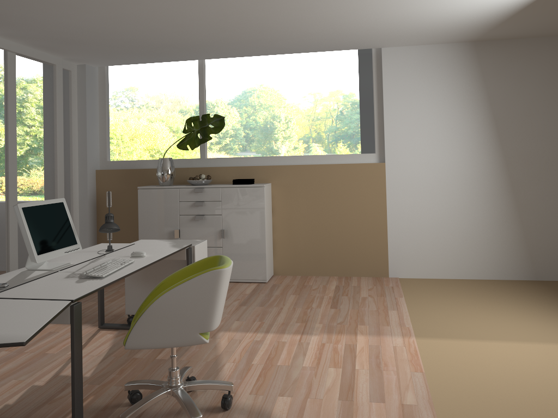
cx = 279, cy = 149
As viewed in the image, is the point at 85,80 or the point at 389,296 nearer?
the point at 389,296

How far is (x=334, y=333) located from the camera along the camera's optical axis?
3706mm

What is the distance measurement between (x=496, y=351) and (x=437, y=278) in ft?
6.79

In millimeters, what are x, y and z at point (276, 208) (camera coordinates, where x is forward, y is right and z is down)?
(5696, -29, 695)

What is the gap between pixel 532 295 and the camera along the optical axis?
4605 mm

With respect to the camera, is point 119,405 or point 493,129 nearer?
point 119,405

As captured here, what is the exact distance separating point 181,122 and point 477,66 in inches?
140

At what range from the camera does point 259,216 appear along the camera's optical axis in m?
5.34

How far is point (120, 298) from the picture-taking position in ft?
15.9

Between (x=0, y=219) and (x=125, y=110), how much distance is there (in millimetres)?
2075

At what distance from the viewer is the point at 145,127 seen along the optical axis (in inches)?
242

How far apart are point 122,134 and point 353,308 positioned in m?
3.67

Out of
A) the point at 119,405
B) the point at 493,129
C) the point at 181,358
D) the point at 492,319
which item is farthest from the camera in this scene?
the point at 493,129

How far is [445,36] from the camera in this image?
509cm

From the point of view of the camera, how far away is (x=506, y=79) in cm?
526

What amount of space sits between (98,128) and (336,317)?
3.93m

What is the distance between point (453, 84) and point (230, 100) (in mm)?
2619

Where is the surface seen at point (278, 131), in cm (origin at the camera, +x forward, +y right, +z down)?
(582, 0, -22)

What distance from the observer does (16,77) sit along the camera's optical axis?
491 centimetres

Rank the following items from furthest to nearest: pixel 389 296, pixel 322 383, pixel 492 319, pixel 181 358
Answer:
pixel 389 296 → pixel 492 319 → pixel 181 358 → pixel 322 383

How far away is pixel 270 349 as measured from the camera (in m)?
3.43

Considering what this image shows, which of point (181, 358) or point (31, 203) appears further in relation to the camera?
point (181, 358)

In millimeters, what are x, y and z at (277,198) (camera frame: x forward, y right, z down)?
(5697, -16, 585)
